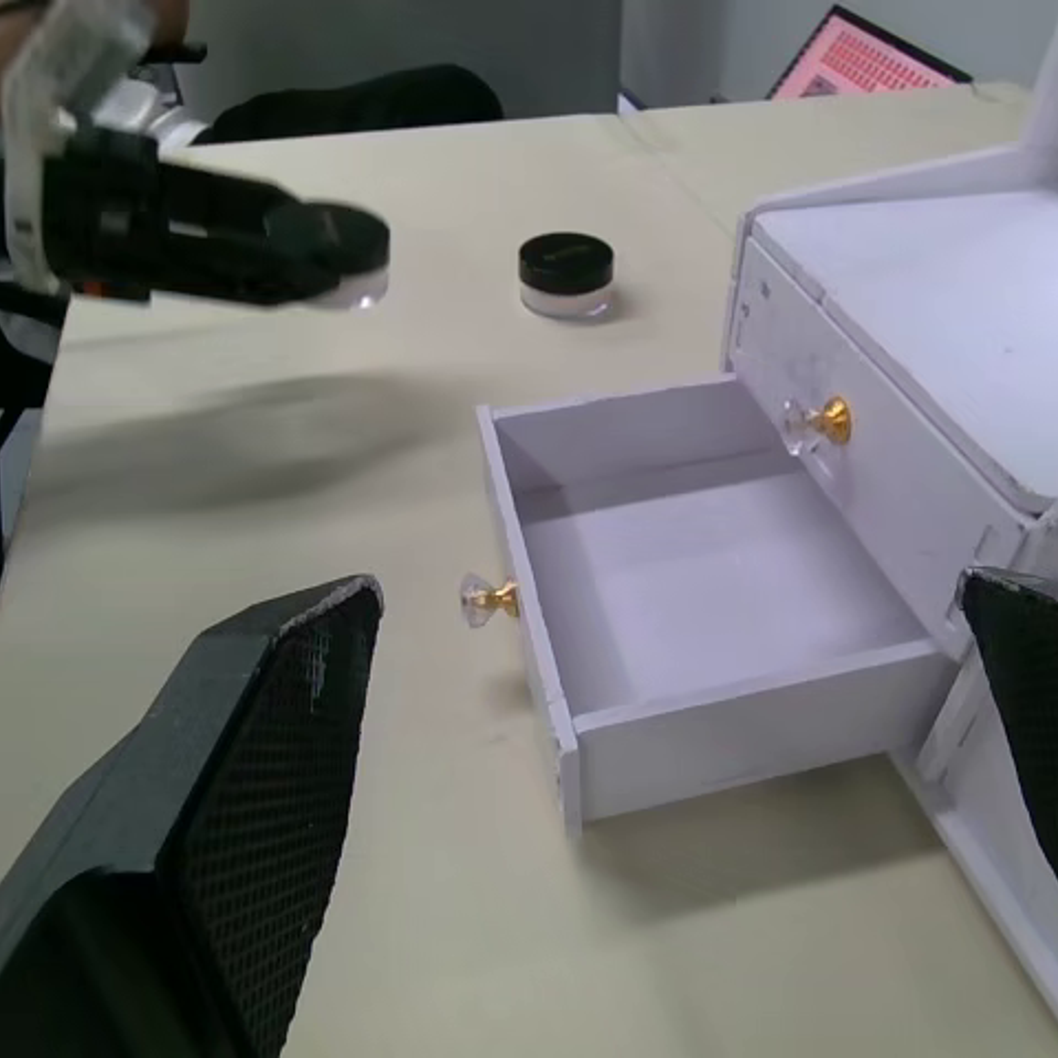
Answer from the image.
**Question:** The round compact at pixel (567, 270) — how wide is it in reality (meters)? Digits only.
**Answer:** 0.052

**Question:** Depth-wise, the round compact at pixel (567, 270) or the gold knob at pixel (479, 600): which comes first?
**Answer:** gold knob

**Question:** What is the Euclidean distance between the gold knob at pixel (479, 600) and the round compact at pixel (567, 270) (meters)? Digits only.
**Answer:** 0.256

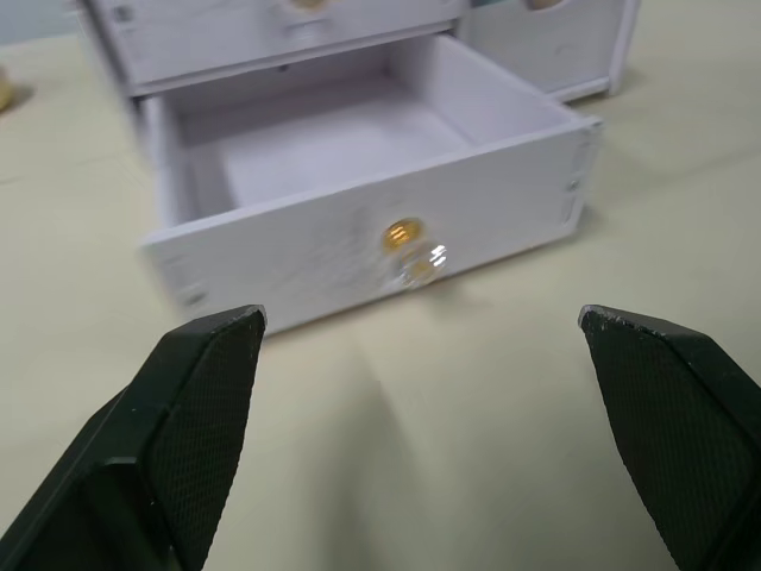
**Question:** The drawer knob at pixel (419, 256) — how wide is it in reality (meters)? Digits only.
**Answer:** 0.018

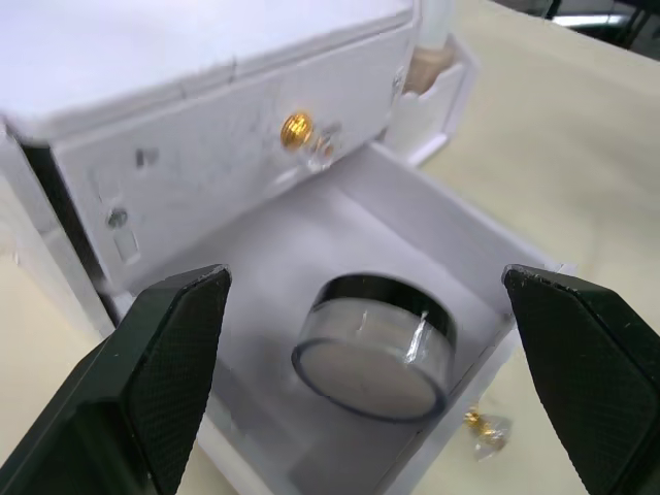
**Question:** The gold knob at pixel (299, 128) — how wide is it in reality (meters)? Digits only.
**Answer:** 0.015

